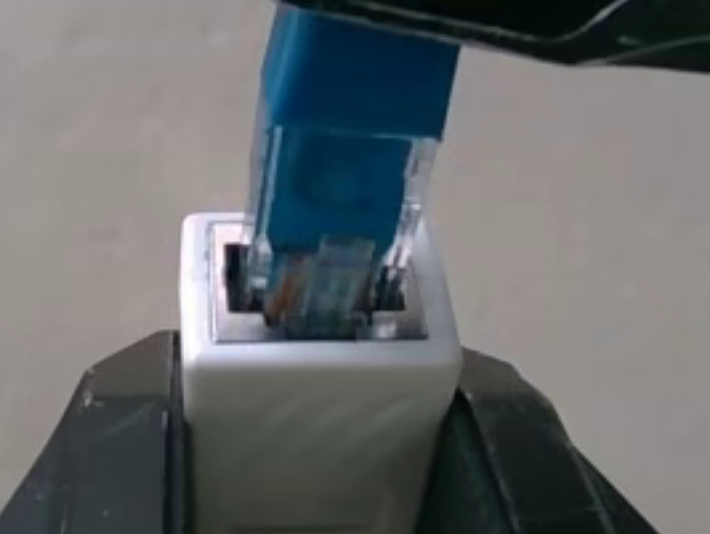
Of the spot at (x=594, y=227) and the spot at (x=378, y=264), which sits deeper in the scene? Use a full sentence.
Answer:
Looking at the spot at (x=594, y=227) and the spot at (x=378, y=264), the one further back is the spot at (x=594, y=227).
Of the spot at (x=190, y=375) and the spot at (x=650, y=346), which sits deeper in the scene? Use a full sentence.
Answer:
Looking at the spot at (x=190, y=375) and the spot at (x=650, y=346), the one further back is the spot at (x=650, y=346).
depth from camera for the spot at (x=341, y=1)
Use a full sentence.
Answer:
In camera coordinates, the spot at (x=341, y=1) has a depth of 62 mm.
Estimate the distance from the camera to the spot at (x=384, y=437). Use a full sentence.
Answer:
The spot at (x=384, y=437) sits 81 mm from the camera.
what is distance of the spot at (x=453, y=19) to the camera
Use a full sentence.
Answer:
Measured from the camera, the spot at (x=453, y=19) is 64 mm away.
